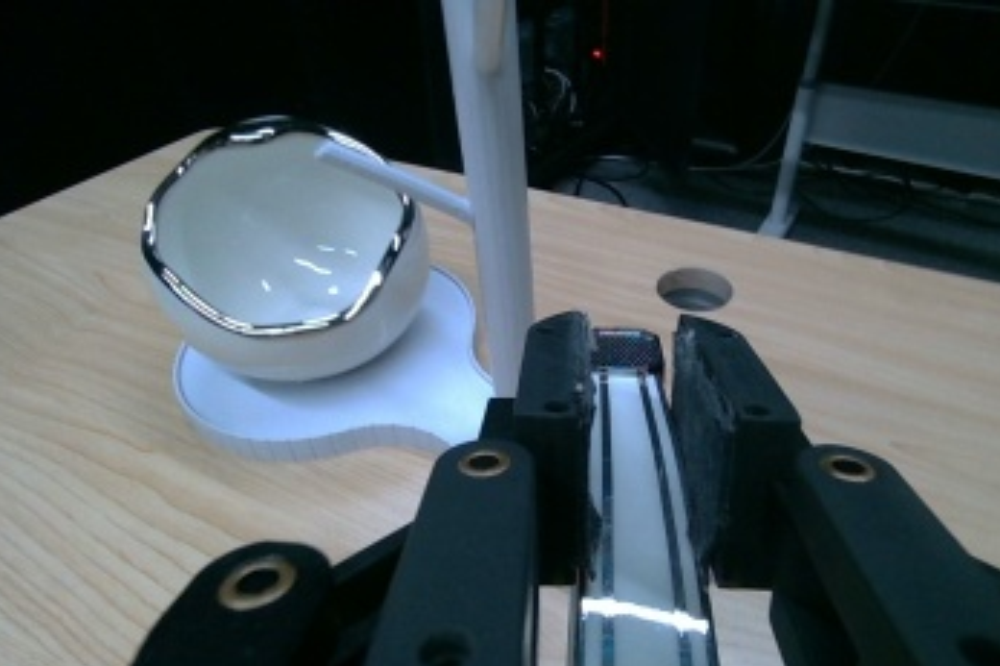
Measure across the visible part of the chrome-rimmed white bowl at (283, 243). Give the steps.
Actual span ≈ 12.9 cm
Edges: (202, 145), (365, 358)
Apparent span = √((365 − 202)² + (358 − 145)²) = 268 px
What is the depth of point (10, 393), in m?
0.349
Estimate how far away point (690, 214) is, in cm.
175.0
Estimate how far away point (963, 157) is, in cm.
138.6
